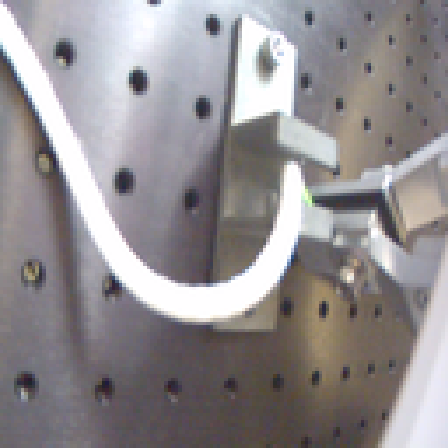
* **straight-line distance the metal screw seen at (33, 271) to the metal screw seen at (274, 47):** 10.6cm
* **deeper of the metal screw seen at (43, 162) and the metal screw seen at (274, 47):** The metal screw seen at (274, 47)
